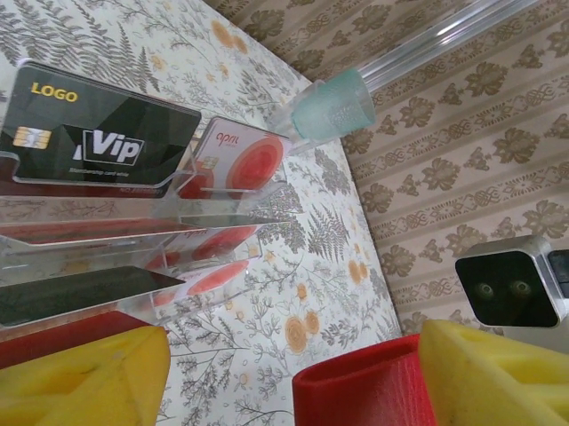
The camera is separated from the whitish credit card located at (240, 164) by 23.8 cm.
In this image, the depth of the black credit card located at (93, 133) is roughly 14.9 cm.
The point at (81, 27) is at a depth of 28.3 cm.
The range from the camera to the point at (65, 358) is 7.3 cm.
